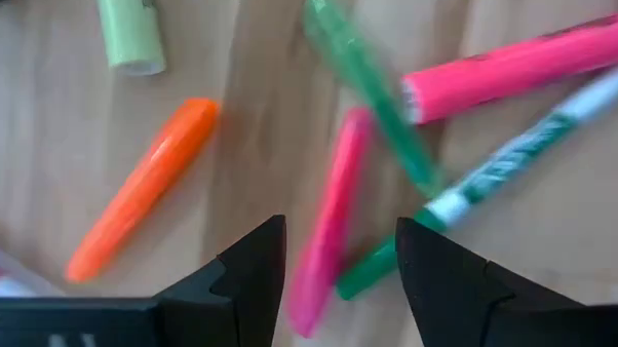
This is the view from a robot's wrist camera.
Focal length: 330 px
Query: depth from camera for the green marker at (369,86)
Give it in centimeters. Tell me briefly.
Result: The estimated depth of the green marker at (369,86) from the camera is 12.5 cm.
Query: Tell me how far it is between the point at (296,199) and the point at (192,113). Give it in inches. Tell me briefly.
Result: The Euclidean distance from the point at (296,199) to the point at (192,113) measures 2.0 in.
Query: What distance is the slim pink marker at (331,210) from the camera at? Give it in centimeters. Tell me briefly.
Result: In this image, the depth of the slim pink marker at (331,210) is roughly 12.8 cm.
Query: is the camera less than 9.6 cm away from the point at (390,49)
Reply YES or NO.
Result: NO.
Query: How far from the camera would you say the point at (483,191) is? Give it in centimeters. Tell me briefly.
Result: In camera coordinates, the point at (483,191) has a depth of 12.3 cm.
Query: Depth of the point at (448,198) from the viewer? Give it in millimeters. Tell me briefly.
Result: The point at (448,198) is at a depth of 124 mm.
